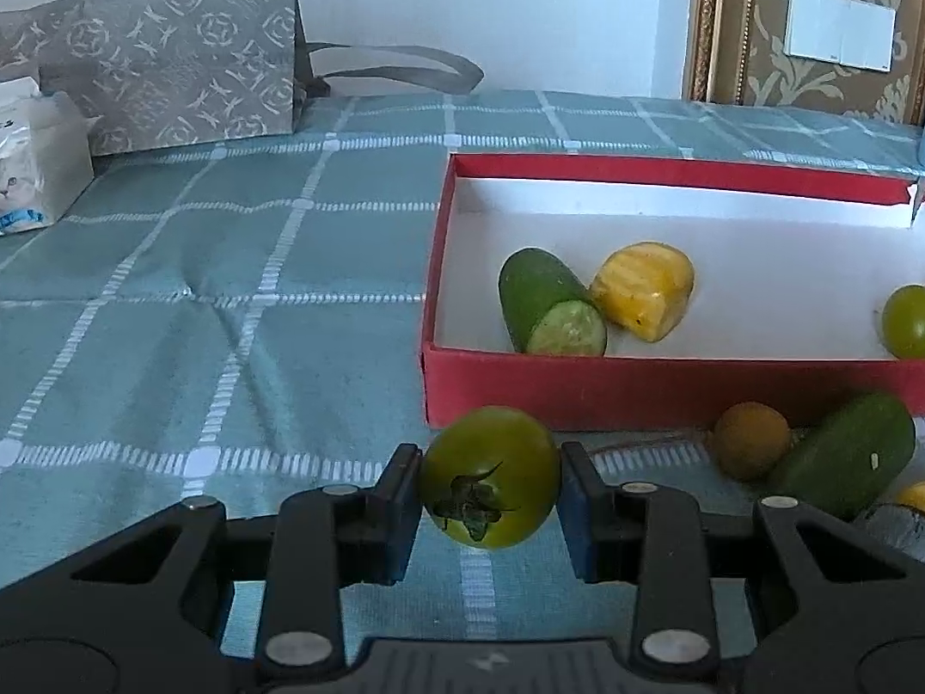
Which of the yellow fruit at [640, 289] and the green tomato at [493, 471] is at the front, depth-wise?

Going with the green tomato.

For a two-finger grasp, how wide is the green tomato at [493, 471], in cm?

It measures about 3.1 centimetres.

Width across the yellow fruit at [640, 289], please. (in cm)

Close to 4.0 centimetres.

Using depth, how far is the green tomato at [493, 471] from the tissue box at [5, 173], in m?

I get 0.381 metres.

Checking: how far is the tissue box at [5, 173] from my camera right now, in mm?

Looks like 319 millimetres.

